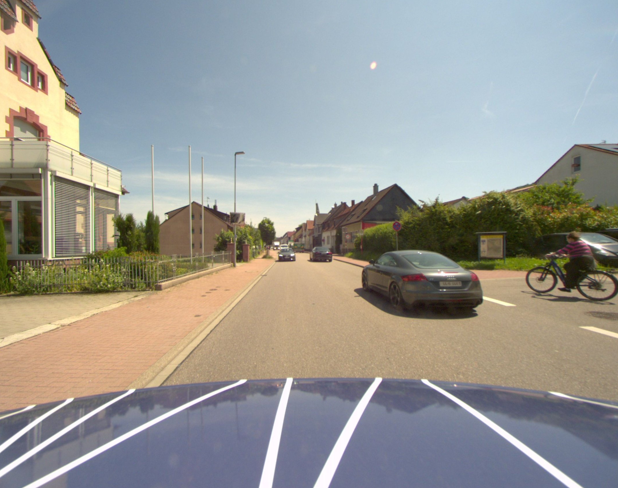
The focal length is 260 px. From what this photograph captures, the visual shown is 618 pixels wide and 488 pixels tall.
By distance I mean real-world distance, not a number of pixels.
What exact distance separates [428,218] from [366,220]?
18.9 metres

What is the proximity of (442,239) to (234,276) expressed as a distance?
12.3 m

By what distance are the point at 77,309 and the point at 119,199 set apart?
879 centimetres

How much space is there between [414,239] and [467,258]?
3.08 meters

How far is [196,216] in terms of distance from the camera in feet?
162

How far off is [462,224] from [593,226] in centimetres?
646

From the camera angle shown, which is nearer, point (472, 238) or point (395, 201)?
point (472, 238)

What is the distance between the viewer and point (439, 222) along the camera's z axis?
1655cm

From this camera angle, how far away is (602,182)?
3429 centimetres

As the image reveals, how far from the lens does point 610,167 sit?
33578 millimetres

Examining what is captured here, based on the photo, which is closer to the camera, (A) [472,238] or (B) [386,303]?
(B) [386,303]

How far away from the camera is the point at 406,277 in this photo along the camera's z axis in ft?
19.2

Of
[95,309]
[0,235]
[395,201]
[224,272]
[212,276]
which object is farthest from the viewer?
[395,201]

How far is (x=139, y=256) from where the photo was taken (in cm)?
973

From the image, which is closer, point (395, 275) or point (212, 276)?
point (395, 275)

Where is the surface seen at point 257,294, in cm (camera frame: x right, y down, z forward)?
(-183, 177, 907)

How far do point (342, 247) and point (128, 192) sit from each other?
33.8m

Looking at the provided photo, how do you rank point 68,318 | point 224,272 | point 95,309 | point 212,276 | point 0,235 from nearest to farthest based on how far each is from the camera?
point 68,318
point 95,309
point 0,235
point 212,276
point 224,272

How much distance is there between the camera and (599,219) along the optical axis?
15940 millimetres

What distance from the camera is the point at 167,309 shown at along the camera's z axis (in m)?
6.66

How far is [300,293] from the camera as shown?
9.09m

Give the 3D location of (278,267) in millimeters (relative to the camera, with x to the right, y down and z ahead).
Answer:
(-2440, 1816, 20354)

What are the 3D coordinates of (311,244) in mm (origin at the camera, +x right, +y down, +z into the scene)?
(570, -31, 75266)
